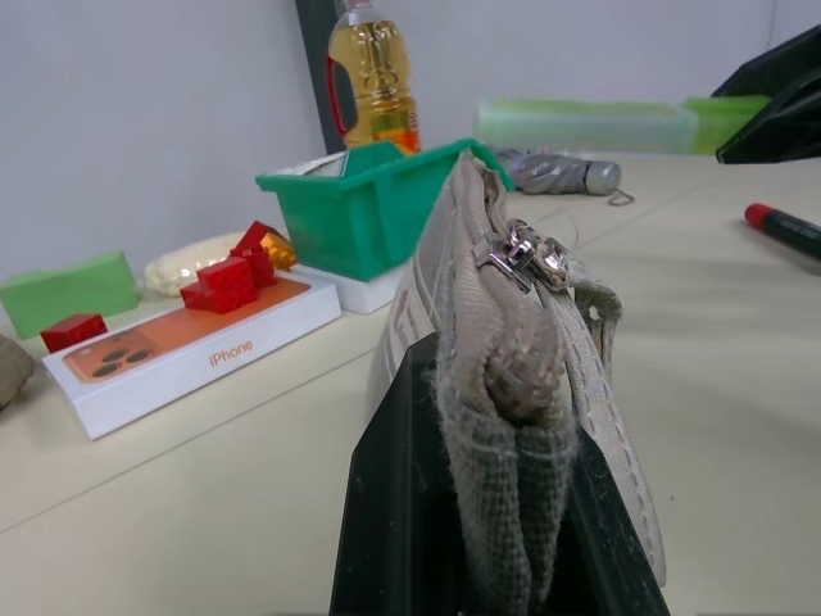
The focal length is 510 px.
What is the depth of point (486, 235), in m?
0.095
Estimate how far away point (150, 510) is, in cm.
21.9
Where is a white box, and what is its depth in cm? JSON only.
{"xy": [107, 404], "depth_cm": 28.2}
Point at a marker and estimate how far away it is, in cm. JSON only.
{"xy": [799, 234], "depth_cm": 33.5}
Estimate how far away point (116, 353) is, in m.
0.320
